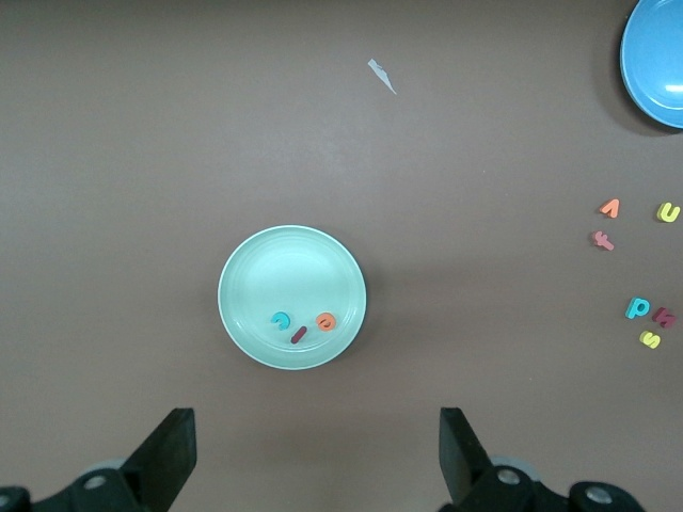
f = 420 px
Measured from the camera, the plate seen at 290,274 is 56.8 centimetres away.
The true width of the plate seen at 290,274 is 19.7 centimetres.
